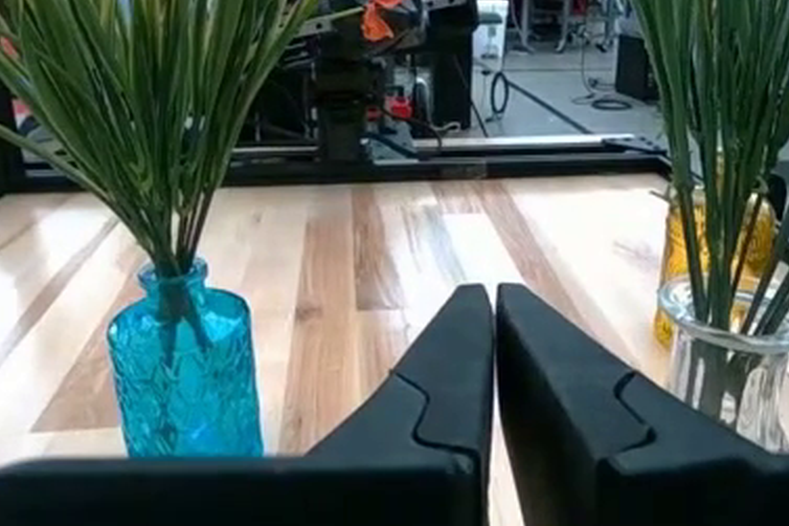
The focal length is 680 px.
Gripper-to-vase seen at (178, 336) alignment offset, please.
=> Left 0.119 m; down 0.100 m
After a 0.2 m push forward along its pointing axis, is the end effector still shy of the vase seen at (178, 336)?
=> No
